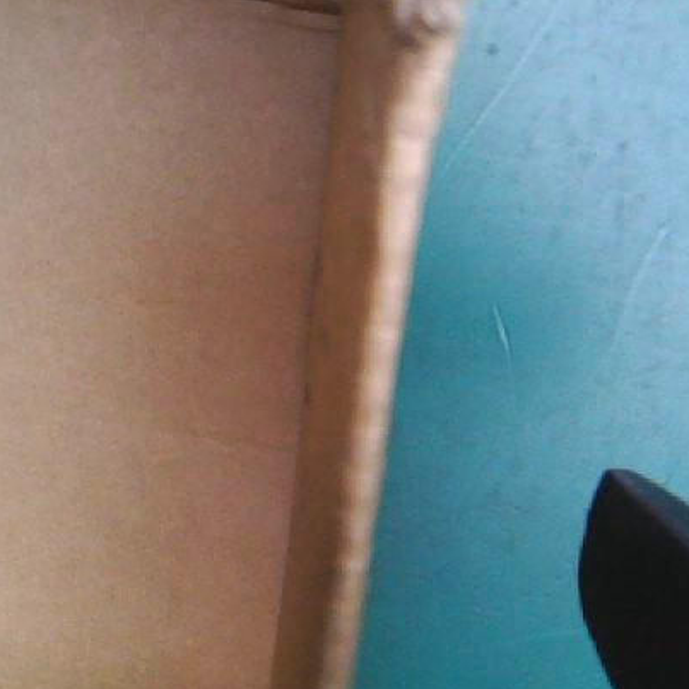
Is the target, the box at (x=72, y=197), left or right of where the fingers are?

Left, as far as I can tell.

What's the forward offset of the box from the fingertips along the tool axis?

7 cm.

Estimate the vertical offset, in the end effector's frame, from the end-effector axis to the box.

Approximately 3 cm up.

